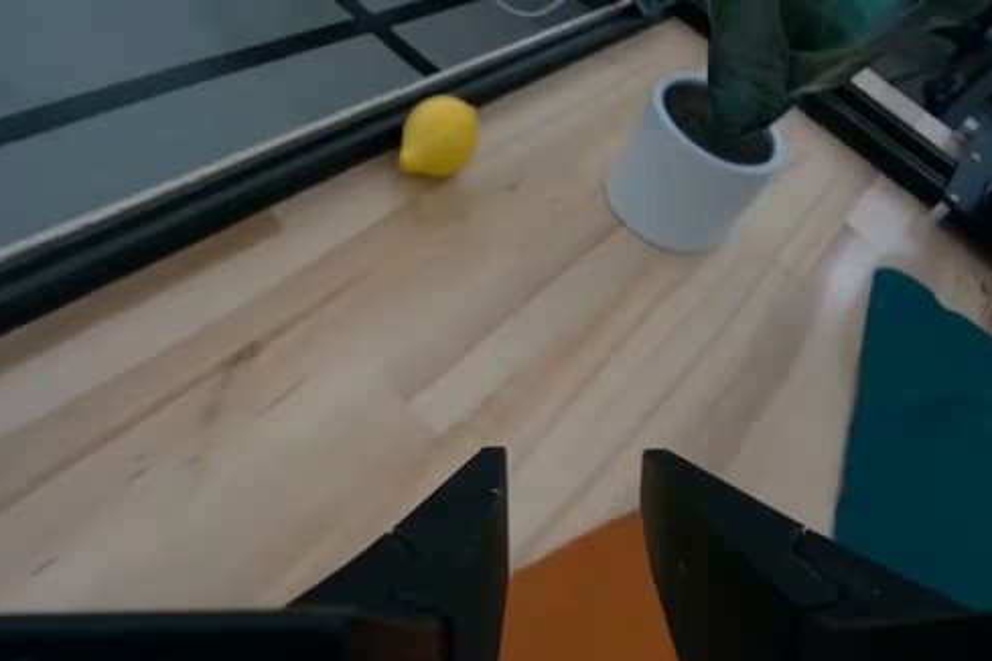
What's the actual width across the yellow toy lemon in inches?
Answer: 1.7 in
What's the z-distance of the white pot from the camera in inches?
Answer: 16.1 in
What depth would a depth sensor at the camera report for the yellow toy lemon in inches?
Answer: 15.2 in
